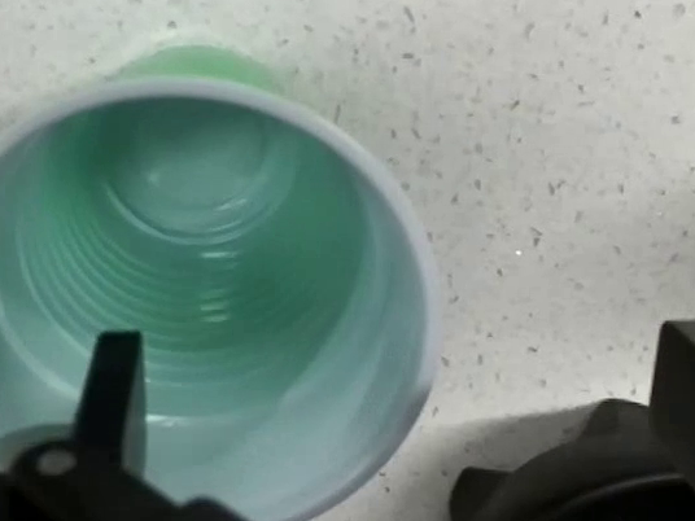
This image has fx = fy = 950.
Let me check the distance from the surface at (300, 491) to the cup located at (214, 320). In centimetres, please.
About 7.0 cm
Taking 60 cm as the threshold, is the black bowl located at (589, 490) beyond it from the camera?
No
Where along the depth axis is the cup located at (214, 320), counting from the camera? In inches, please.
About 9.5 in
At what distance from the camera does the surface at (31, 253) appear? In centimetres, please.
About 20.6 cm
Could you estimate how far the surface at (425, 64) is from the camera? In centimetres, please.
About 27.1 cm
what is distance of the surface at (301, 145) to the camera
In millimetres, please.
About 270 mm
